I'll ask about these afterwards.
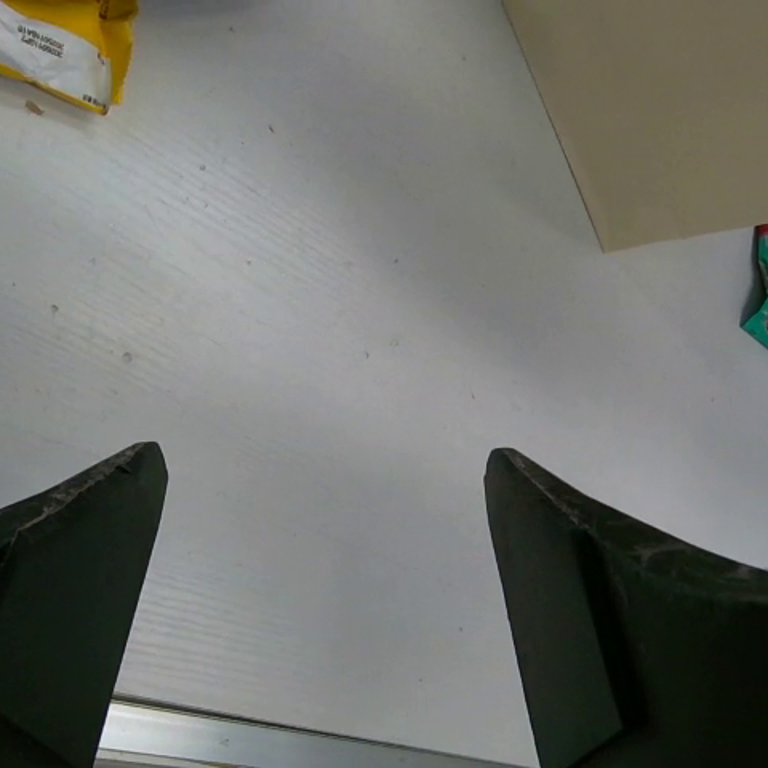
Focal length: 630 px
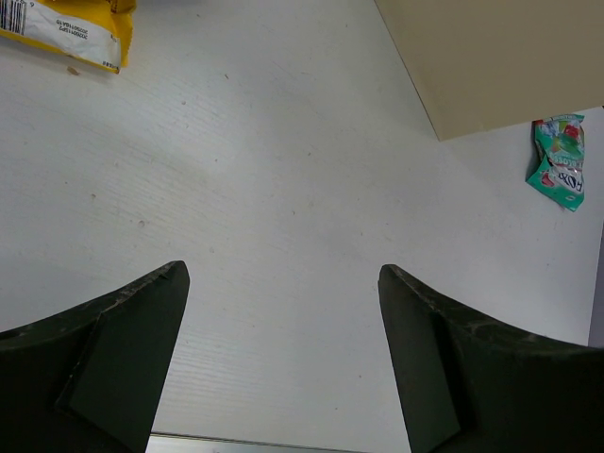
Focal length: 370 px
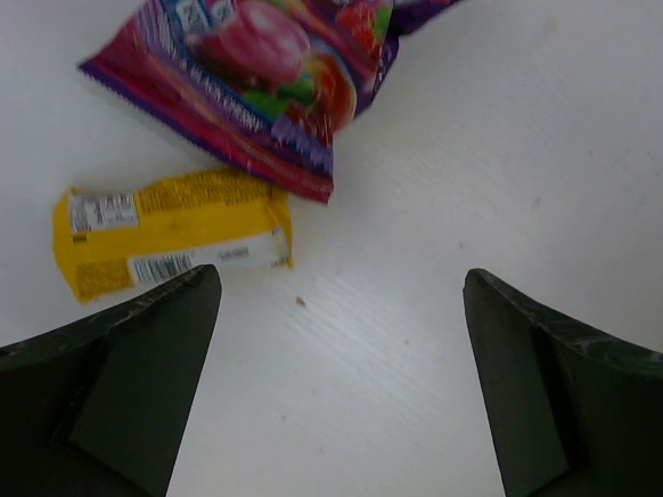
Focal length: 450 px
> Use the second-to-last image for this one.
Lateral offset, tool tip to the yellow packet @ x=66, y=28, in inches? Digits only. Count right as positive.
-5.1
